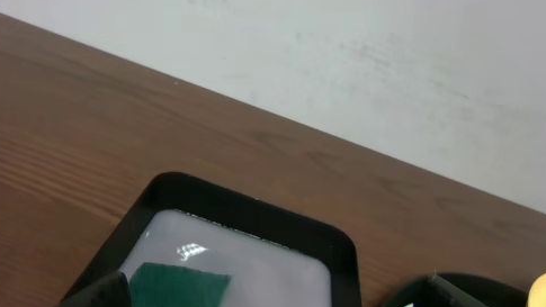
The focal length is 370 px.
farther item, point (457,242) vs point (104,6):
point (104,6)
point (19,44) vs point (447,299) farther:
point (19,44)
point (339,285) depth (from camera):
323mm
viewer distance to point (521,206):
640mm
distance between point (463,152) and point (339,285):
422mm
